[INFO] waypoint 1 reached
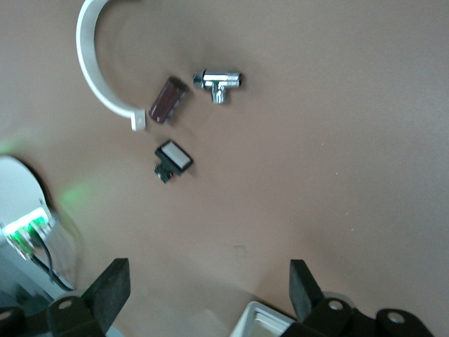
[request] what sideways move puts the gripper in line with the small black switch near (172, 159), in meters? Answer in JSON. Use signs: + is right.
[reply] {"right_m": -0.066}
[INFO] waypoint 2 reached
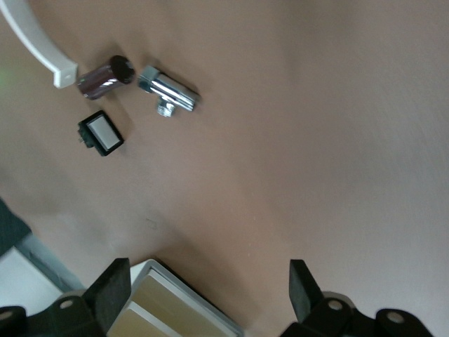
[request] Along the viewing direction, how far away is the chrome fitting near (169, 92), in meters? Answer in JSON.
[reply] {"value_m": 0.261}
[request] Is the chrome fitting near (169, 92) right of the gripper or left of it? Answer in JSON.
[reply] {"value": "left"}
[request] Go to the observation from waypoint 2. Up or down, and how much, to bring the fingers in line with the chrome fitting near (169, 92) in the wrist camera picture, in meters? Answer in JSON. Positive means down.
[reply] {"down_m": -0.129}
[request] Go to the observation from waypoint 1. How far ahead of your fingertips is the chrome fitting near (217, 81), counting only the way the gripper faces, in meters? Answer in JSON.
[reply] {"value_m": 0.174}
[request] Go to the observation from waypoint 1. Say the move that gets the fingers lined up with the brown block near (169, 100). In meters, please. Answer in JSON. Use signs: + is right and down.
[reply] {"right_m": -0.064, "down_m": -0.137}
